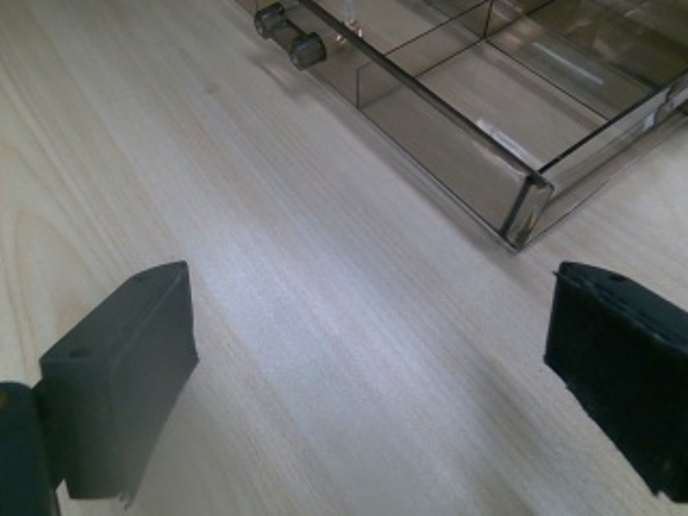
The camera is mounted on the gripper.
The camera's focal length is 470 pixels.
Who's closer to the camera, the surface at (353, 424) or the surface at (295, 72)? the surface at (353, 424)
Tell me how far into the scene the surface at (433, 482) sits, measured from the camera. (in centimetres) roughly 10.5 cm
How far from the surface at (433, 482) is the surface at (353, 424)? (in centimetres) roughly 2.2 cm
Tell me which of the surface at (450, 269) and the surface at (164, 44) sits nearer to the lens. the surface at (450, 269)
